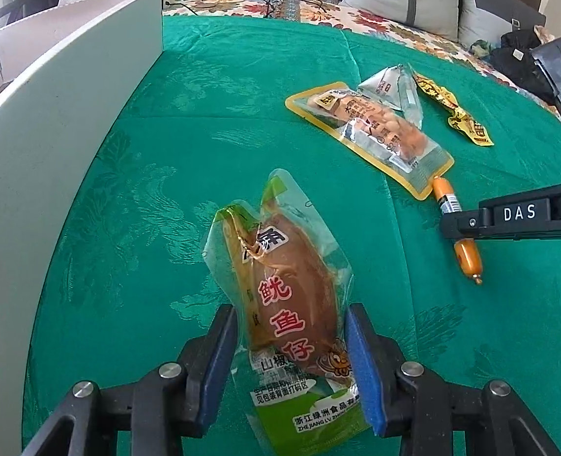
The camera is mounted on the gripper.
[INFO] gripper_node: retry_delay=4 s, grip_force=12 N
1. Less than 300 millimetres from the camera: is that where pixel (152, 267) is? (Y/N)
Y
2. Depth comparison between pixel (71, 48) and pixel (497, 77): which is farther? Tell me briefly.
Looks like pixel (497, 77).
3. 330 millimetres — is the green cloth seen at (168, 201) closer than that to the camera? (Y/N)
Y
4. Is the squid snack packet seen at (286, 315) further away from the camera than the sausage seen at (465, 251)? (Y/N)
N
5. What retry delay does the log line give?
4 s
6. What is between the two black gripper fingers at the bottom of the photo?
a packaged snack with Chinese writing
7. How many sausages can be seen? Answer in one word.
One
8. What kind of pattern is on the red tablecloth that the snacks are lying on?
It's green, with a leafy pattern
